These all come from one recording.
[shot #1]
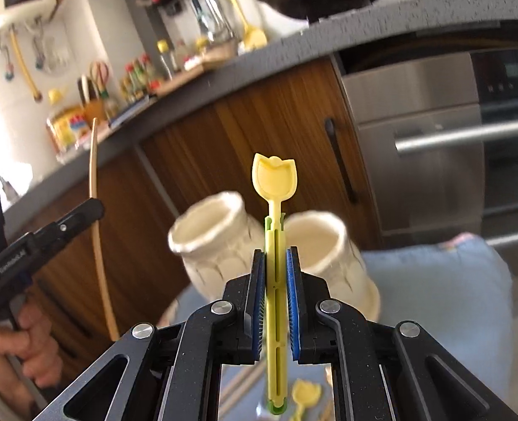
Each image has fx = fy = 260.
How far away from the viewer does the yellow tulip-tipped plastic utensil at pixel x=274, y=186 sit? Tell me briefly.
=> Depth: 13.6 centimetres.
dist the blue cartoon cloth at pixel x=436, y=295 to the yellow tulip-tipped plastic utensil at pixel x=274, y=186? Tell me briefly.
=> Roughly 21.6 centimetres.
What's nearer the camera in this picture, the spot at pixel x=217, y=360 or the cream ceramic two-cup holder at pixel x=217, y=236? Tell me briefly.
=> the spot at pixel x=217, y=360
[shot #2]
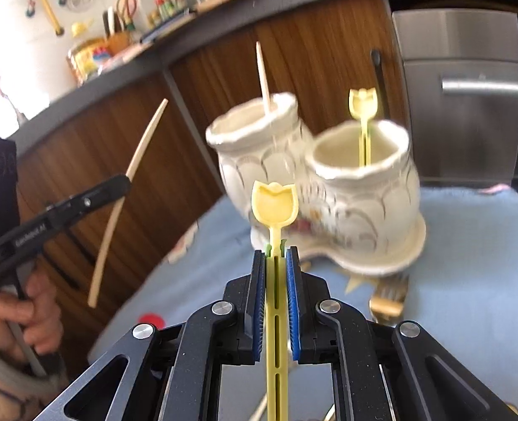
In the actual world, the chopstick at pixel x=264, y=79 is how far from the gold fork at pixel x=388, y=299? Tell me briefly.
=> Best guess: 22.2 centimetres.
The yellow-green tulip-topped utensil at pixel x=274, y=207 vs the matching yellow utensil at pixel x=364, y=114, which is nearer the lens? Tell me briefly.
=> The yellow-green tulip-topped utensil is closest.
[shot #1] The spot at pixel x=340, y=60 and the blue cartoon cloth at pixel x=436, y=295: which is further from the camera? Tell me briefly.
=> The spot at pixel x=340, y=60 is the more distant one.
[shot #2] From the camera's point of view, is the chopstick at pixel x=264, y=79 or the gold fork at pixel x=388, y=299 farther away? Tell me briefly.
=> The chopstick is further.
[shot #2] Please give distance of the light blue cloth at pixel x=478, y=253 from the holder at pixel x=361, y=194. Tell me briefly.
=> Close to 14.8 centimetres.
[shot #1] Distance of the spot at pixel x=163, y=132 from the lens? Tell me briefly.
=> Somewhere near 50.5 centimetres.
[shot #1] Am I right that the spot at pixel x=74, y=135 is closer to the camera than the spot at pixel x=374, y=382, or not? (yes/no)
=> no
